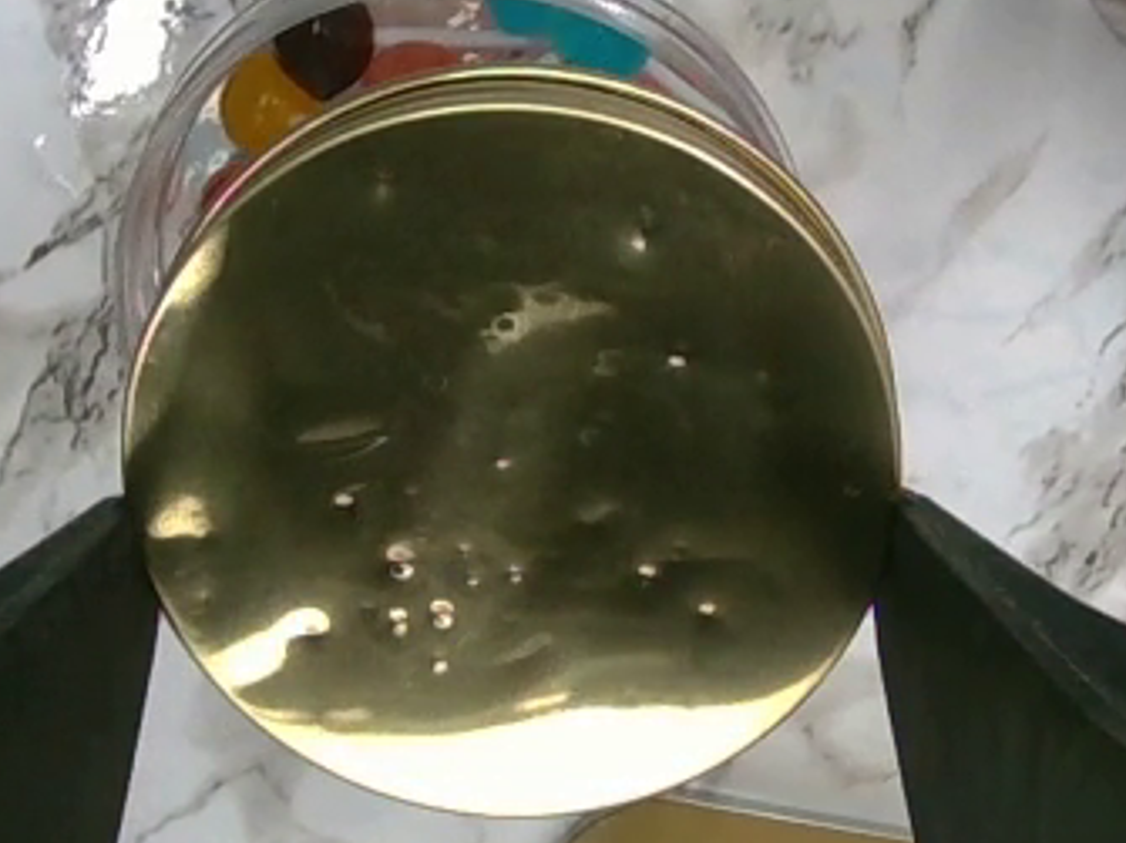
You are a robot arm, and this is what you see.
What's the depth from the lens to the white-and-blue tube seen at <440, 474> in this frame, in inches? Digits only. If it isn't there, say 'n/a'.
n/a

